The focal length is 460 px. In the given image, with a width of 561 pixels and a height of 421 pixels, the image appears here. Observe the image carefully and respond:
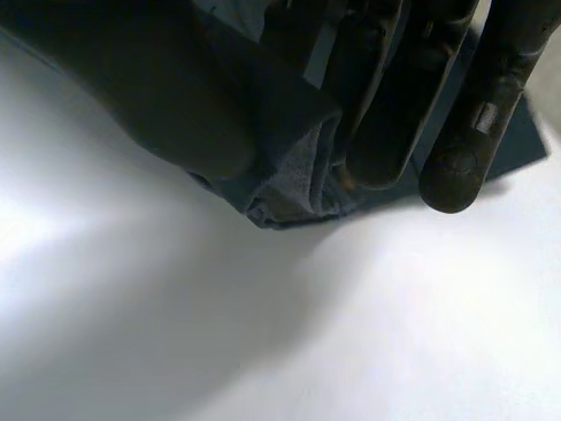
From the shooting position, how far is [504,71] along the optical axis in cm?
10.8

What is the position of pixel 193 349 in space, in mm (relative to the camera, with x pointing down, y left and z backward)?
(56, 35, -189)

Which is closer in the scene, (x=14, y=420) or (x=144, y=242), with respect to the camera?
(x=14, y=420)

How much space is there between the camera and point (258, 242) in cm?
23.7

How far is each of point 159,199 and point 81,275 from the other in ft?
0.178

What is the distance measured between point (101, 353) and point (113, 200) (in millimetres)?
72

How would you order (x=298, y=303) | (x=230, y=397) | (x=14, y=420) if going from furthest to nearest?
1. (x=298, y=303)
2. (x=230, y=397)
3. (x=14, y=420)

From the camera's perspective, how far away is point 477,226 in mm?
351

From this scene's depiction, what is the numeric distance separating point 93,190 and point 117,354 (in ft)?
0.261

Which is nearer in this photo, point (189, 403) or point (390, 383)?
point (189, 403)

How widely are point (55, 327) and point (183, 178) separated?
0.320 ft

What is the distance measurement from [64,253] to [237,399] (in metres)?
0.092

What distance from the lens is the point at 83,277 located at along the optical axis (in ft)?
0.615

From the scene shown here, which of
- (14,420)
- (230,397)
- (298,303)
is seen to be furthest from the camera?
(298,303)

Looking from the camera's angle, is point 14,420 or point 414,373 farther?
point 414,373

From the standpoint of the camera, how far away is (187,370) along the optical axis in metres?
0.182

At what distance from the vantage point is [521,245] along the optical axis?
0.365m

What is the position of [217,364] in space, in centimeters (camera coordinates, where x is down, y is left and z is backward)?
(6.3, 2.5, -18.9)

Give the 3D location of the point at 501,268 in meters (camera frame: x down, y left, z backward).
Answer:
(0.044, -0.166, -0.330)

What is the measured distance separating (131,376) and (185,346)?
0.93 inches

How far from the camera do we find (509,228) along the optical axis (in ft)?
1.222

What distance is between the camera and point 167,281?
0.662 ft

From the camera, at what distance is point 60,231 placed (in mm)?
196
